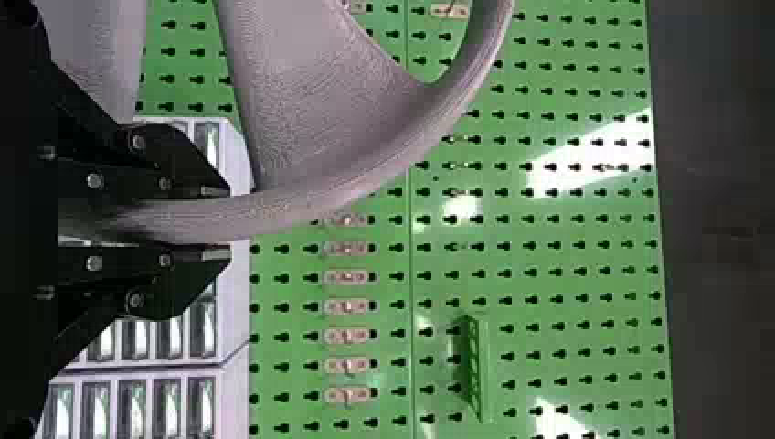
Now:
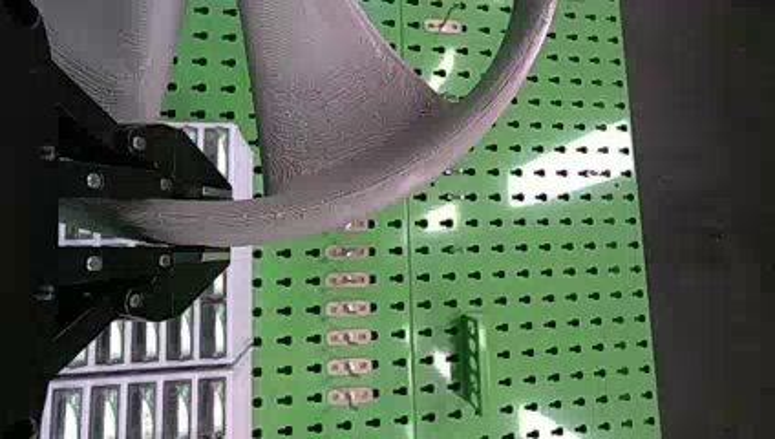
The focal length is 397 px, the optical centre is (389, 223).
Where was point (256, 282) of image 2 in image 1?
[253, 278]
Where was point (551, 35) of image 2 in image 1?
[566, 19]
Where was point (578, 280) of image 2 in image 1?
[589, 280]
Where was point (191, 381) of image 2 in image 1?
[180, 379]
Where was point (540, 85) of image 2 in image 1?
[553, 72]
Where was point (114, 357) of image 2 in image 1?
[104, 354]
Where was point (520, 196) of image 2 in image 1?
[529, 191]
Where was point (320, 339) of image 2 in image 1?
[318, 336]
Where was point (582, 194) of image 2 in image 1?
[596, 190]
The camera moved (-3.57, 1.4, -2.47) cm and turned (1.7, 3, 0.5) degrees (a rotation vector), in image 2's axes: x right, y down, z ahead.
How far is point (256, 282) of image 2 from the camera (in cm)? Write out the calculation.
Match in image 1: (253, 278)
Lens distortion: small
Corrected for the turn = (253, 278) rotated by (-1.7, -3, -0.5) degrees = (229, 293)
Disparity in x = 229 - 256 = -27 px
Pixels from centre = 229 - 389 = -160 px
Depth = (focal length * move right - pixels from centre * move ahead) / disparity = (397 * (-3.57) - (-160) * (-2.47)) / (-27) = (-1417.29 - 395.2) / (-27) = -1812.49 / (-27) = 67.1 cm
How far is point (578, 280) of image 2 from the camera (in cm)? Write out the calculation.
Match in image 1: (589, 280)
Lens distortion: small
Corrected for the turn = (589, 280) rotated by (-1.7, -3, -0.5) degrees = (565, 289)
Disparity in x = 565 - 578 = -13 px
Pixels from centre = 565 - 389 = 176 px
Depth = (focal length * move right - pixels from centre * move ahead) / disparity = (397 * (-3.57) - 176 * (-2.47)) / (-13) = (-1417.29 - (-434.72)) / (-13) = -982.57 / (-13) = 75.6 cm
